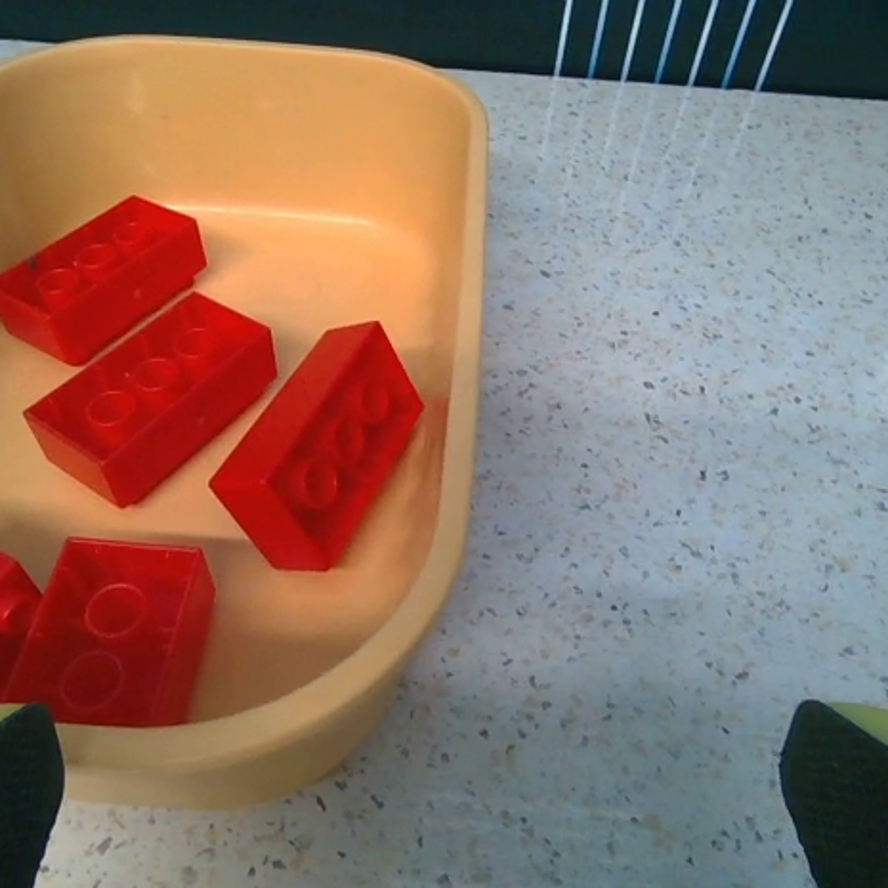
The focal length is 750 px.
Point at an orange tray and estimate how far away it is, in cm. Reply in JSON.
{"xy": [327, 170], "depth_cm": 28.4}
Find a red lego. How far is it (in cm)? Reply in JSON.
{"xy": [132, 415], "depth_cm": 19.5}
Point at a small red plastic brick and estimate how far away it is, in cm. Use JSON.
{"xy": [73, 296], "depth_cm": 22.8}
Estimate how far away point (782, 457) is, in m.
0.230
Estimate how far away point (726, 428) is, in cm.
23.7
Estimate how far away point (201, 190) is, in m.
0.291
